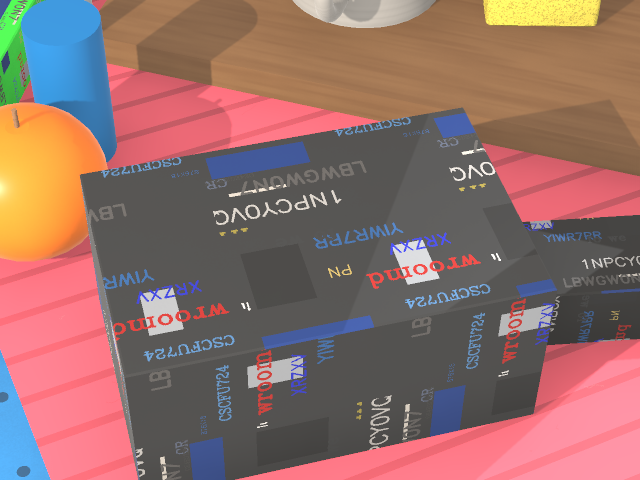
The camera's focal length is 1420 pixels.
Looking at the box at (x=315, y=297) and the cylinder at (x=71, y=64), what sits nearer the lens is the box.
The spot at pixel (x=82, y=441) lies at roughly 0.620 m from the camera.
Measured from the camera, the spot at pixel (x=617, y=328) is 0.655 m away.
